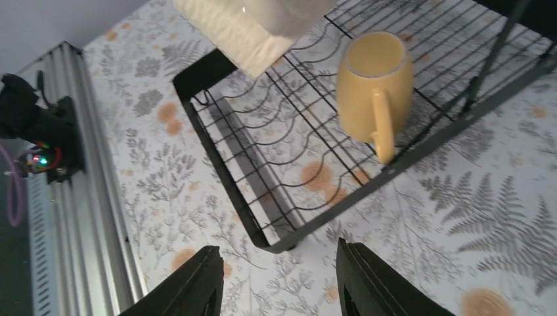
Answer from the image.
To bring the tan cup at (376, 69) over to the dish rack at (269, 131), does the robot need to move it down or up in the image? Down
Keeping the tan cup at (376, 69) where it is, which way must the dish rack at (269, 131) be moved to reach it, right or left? Right
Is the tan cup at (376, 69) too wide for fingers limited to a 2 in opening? Yes
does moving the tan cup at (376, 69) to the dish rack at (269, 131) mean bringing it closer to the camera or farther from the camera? Farther
